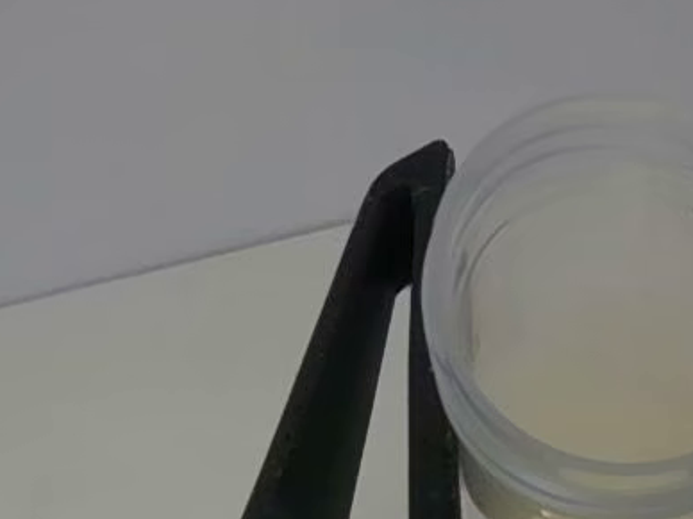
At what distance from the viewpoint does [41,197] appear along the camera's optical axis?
0.39 m

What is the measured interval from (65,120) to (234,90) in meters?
0.05

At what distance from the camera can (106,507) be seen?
34.4cm

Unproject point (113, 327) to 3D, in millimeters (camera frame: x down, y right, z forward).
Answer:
(22, -76, 399)

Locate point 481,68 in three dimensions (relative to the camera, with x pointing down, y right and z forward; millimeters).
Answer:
(-63, 45, 373)

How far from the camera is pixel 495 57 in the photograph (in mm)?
370

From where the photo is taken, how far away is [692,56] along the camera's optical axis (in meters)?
0.38

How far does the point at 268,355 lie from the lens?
373 millimetres

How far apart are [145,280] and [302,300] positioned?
0.06m

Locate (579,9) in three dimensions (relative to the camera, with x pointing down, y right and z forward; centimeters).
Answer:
(-8.0, 7.5, 36.2)

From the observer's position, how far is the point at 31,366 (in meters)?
0.39

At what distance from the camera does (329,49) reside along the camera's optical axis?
1.190 feet

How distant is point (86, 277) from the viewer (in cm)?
41.3

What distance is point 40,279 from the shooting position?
0.41 metres

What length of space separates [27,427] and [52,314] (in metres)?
0.05
